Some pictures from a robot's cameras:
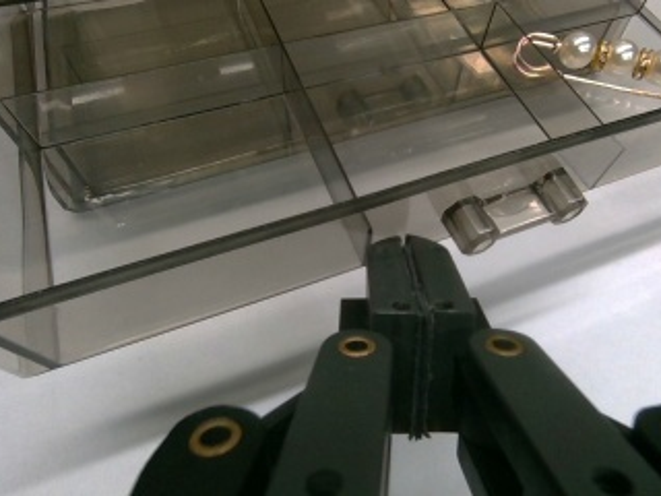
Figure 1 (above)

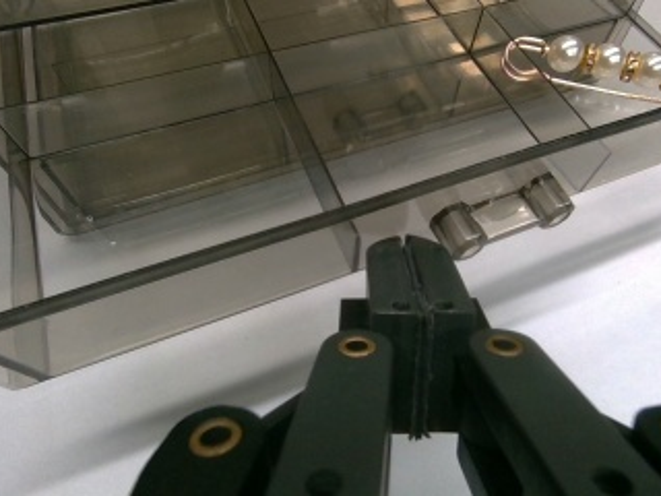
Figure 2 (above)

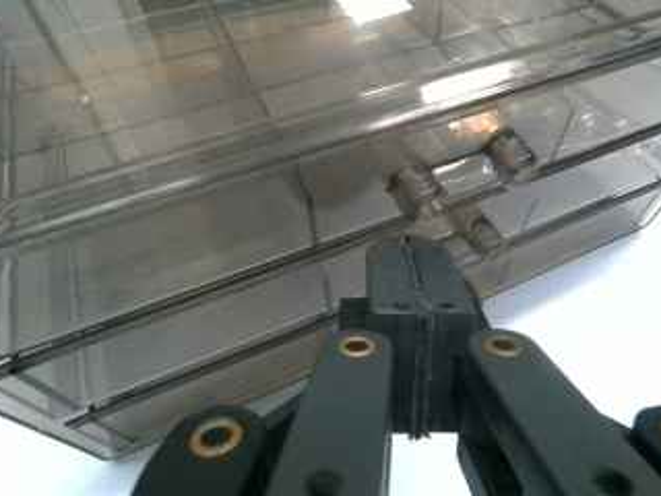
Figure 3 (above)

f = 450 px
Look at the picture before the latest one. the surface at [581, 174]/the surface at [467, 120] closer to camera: the surface at [581, 174]
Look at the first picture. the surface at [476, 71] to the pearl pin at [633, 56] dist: 5.4 centimetres
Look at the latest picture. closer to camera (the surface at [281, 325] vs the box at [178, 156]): the box at [178, 156]
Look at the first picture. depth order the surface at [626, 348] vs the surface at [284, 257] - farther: the surface at [626, 348]
